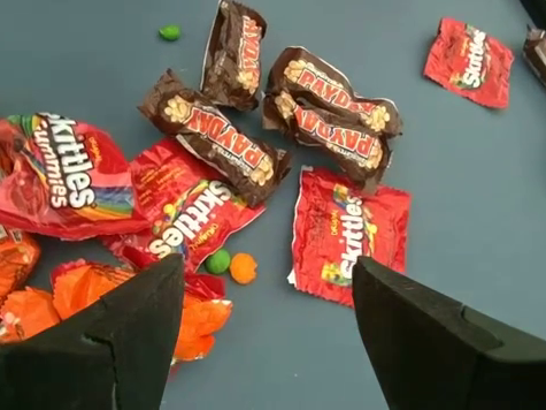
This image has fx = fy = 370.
Given the gripper's current pointing direction, how far ahead of the fingertips is the orange candy near x=243, y=266?
A: 81 mm B: 48 mm
A
how far left-right is the orange candy near x=243, y=266 relative to the hand
Left 7 mm.
